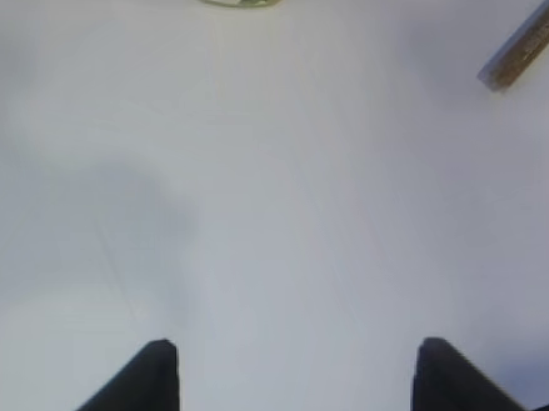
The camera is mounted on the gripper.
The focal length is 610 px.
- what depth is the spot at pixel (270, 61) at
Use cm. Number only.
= 34.3
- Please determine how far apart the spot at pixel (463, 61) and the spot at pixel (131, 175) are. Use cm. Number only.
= 19.4
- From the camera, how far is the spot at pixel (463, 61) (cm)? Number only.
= 34.5
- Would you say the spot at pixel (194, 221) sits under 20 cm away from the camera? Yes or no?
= no
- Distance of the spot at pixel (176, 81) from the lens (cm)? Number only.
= 34.2
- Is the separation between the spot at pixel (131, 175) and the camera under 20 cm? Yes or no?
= no
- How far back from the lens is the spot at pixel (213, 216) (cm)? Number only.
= 33.8
